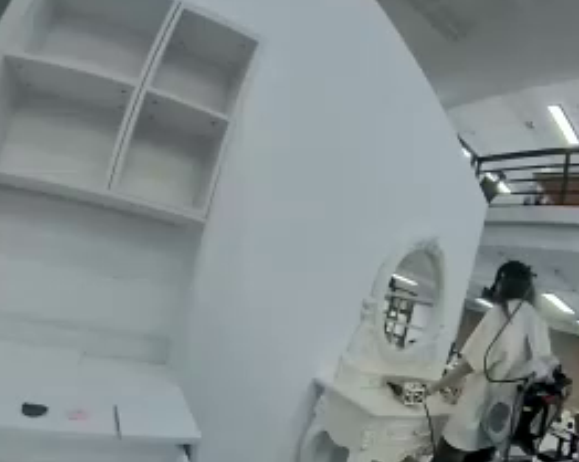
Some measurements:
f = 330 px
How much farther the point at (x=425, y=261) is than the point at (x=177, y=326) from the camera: 75 centimetres.
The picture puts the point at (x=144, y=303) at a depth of 115 centimetres.
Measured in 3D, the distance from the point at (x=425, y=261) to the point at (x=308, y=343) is 85 centimetres.
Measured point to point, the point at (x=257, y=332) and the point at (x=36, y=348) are 82 centimetres apart.
